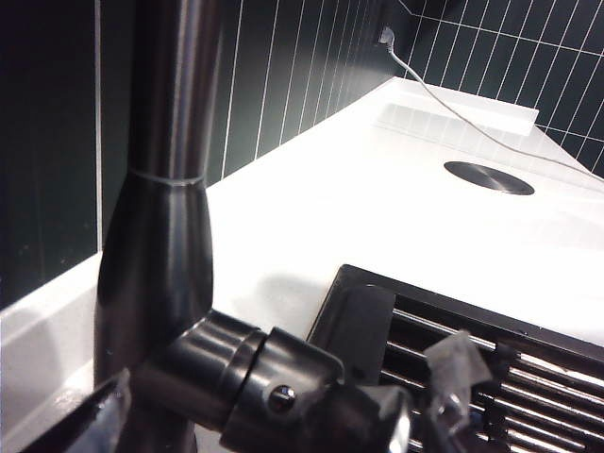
whats closer to the camera the spot at (494, 98) or the spot at (403, 338)
The spot at (403, 338).
In this picture, how far from the camera is the spot at (318, 428)?
128 mm.
What's the depth to the spot at (159, 79)?
119 mm.
Find the distance between the spot at (495, 199) and the camera.
703 mm.
Give me the range from the camera to the spot at (294, 103).
527 mm.
Checking: how far is the spot at (506, 206) from my camera right now?
682 mm.
Can you measure the spot at (318, 428) to the spot at (506, 206)?
641 mm.
